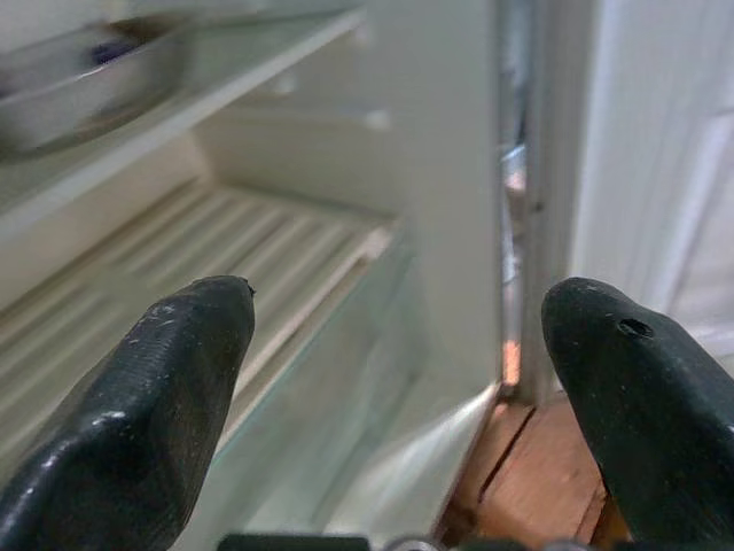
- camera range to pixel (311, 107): 16.5 in
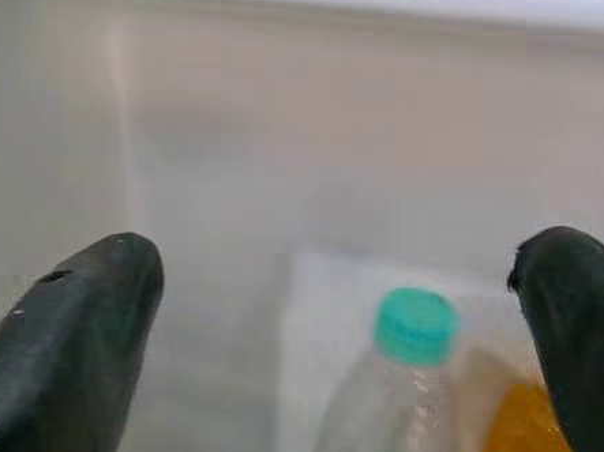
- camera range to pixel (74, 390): 2.6 in
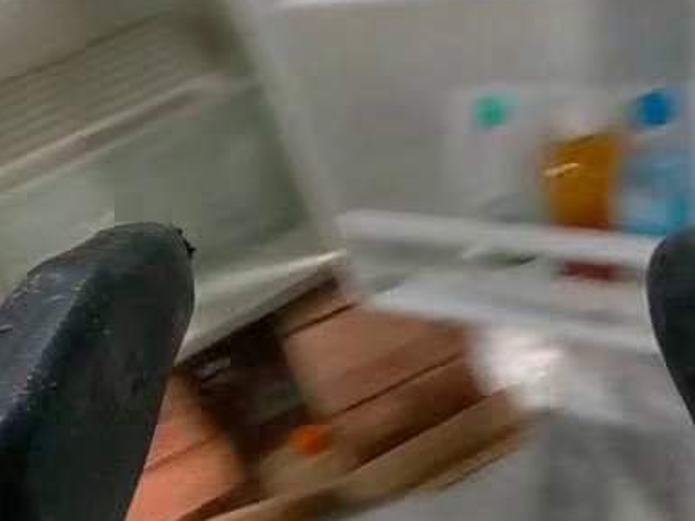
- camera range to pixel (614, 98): 22.6 in
